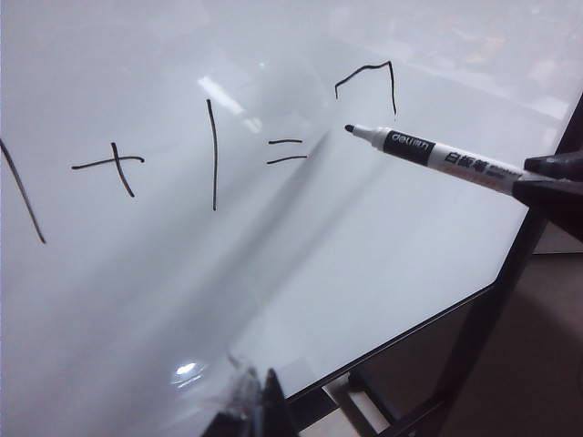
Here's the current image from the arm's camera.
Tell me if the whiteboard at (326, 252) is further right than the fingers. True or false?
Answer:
True
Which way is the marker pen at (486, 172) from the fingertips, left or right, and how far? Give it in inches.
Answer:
4.2 inches right to line up with the marker pen at (486, 172).
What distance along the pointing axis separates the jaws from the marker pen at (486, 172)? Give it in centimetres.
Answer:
Roughly 14.0 centimetres ahead of the tips.
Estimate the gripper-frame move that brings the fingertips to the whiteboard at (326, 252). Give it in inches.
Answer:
In the gripper frame, the offset from the fingertips to the whiteboard at (326, 252) is 1.2 inches right, 4.4 inches down and 8.8 inches forward.
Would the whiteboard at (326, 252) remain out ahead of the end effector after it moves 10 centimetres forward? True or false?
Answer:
True
